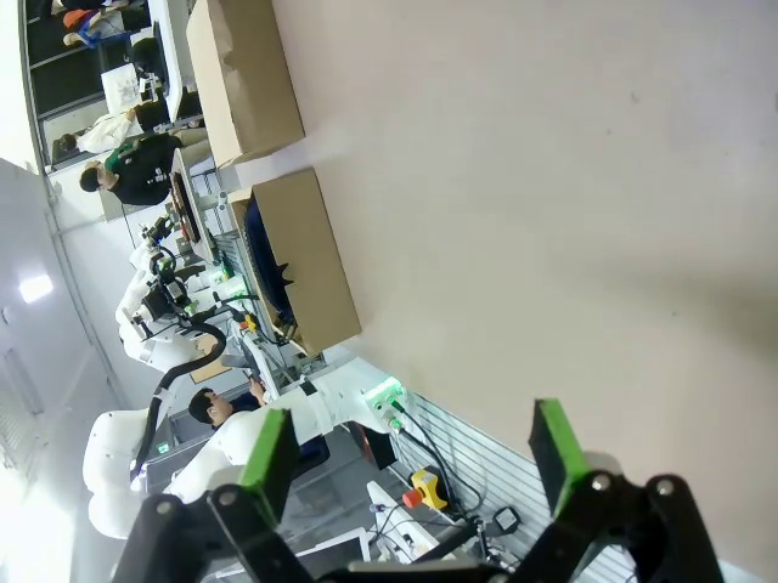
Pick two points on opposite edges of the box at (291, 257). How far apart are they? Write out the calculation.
Actual span ≈ 23.5 cm
Edge pixels: (269, 182), (320, 351)
Span in pixels = √((320 - 269)² + (351 - 182)²) = 177 px
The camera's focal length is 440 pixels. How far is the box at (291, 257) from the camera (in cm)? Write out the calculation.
Depth = focal length × actual span / span in pixels = 440 × 23.5 / 177 = 58.4 cm
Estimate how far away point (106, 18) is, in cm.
317.3
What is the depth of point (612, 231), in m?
0.225
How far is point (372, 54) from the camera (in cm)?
34.6
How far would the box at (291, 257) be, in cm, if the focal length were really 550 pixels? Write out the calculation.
Depth = focal length × actual span / span in pixels = 550 × 23.5 / 177 = 73.0 cm
